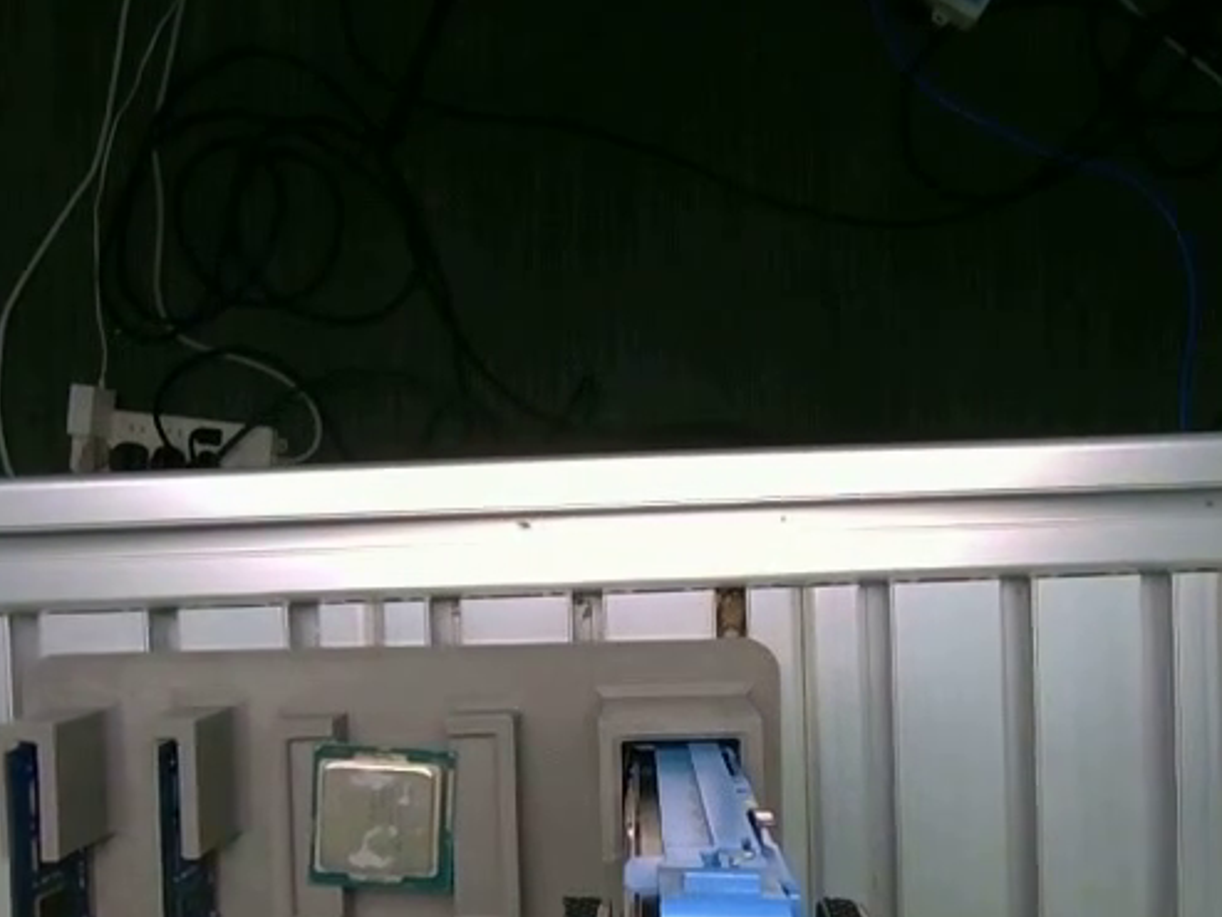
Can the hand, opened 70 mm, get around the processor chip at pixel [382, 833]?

Yep.

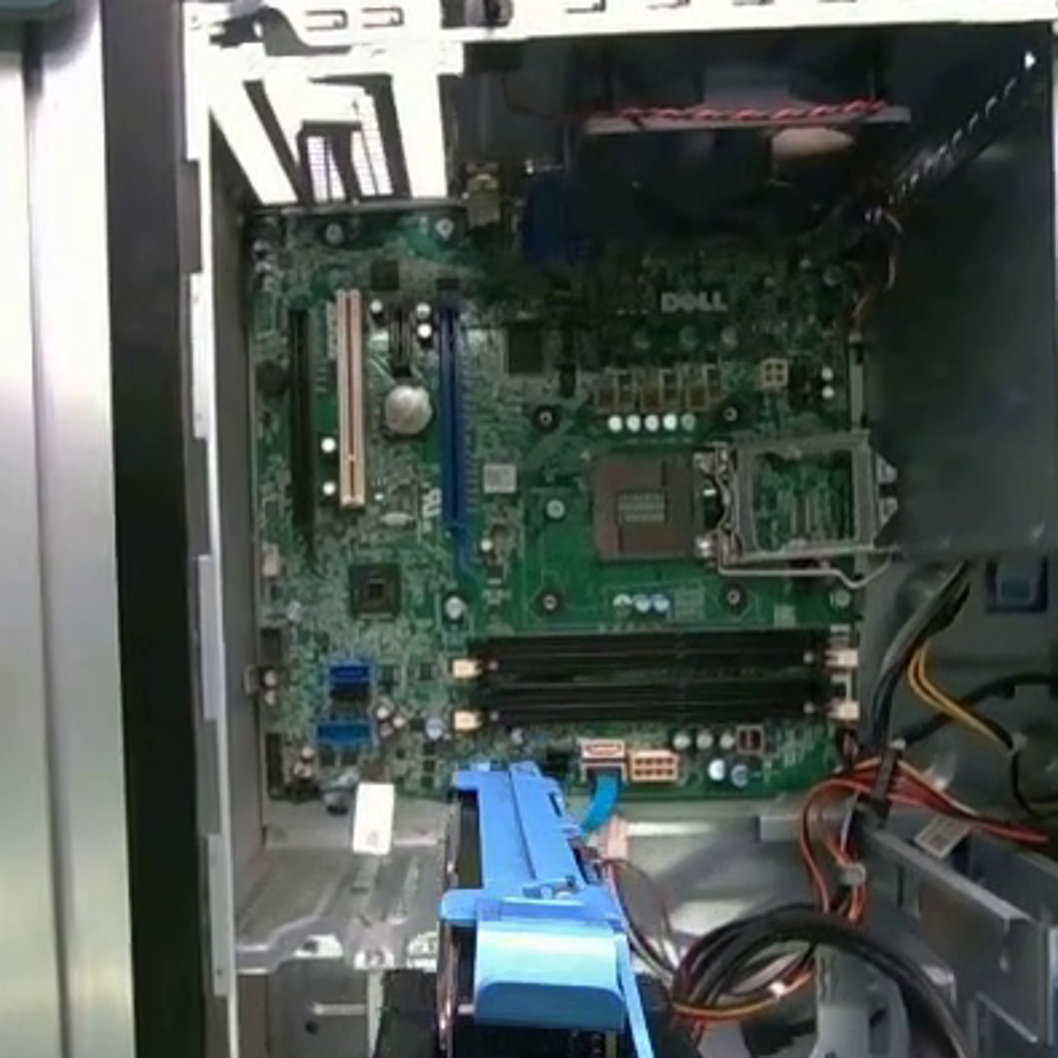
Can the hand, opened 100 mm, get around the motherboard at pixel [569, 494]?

Nope.

